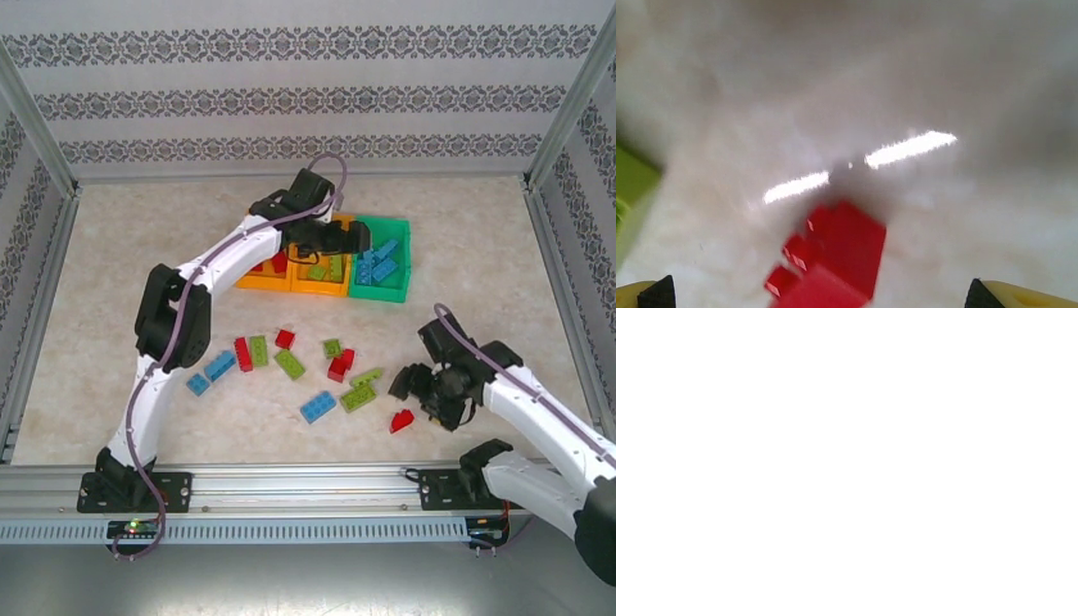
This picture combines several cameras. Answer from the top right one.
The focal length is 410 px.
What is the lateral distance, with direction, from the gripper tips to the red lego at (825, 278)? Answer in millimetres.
right: 2 mm
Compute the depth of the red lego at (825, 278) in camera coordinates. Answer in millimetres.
112 mm
